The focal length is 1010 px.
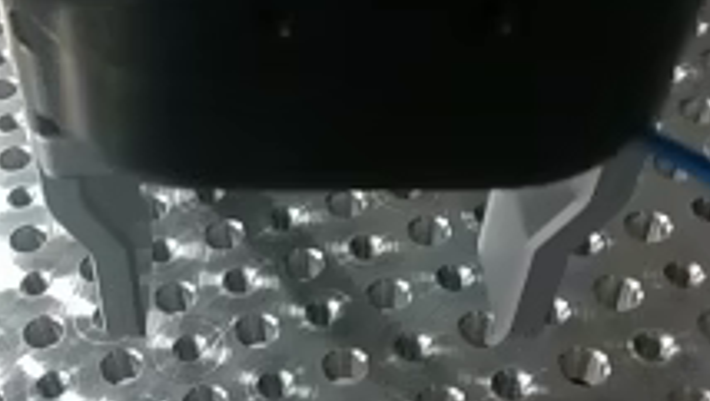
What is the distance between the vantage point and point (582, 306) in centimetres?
20.6

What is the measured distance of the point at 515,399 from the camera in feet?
0.634

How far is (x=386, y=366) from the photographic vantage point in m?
0.197

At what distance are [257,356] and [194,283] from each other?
2.4 cm

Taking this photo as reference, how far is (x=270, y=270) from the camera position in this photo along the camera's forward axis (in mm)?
215

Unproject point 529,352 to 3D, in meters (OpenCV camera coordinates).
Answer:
(0.034, 0.030, 0.198)

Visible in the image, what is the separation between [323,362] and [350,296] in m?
0.017

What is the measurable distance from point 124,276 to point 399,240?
0.081 metres

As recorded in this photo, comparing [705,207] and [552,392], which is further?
[705,207]

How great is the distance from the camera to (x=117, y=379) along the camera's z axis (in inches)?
7.83

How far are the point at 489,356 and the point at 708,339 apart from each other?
41 mm

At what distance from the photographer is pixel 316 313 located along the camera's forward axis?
0.207m

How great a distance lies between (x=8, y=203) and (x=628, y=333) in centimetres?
14.0

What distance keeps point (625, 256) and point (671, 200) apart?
0.020 meters

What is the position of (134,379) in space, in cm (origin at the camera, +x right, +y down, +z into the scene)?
(-4.4, 3.6, 19.6)

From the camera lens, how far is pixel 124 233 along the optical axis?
0.147 meters

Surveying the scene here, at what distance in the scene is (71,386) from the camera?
19.5 cm

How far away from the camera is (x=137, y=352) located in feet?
0.658

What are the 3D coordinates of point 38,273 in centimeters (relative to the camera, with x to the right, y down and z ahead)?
(-7.0, 1.6, 21.6)
